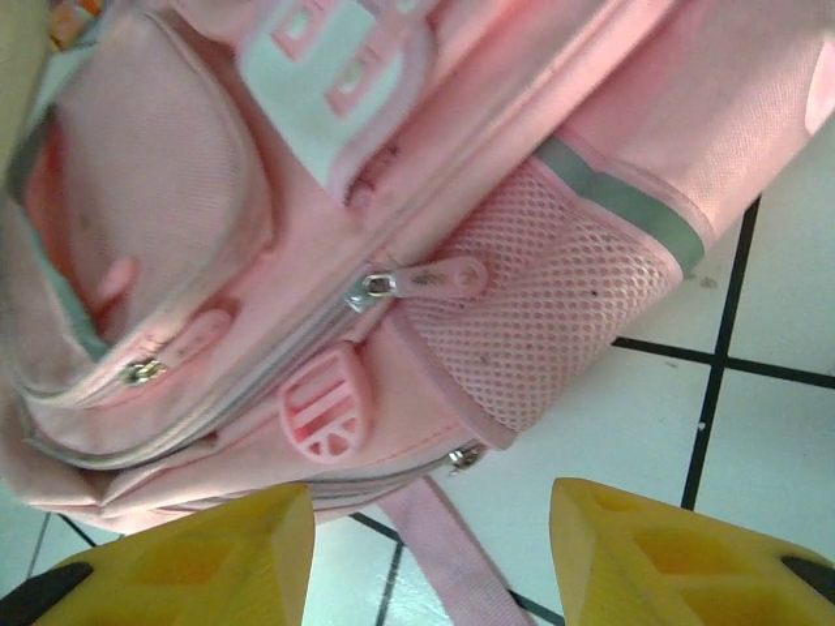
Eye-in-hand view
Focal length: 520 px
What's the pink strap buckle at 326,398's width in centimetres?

About 3.4 cm.

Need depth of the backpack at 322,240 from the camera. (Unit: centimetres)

About 18.6 cm.

